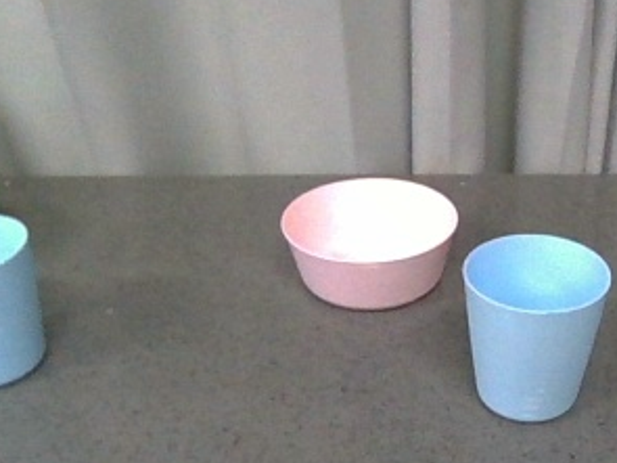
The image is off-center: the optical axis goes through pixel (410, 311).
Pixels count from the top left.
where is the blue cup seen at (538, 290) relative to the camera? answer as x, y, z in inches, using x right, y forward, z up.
(2.9, 18.9, 0.5)
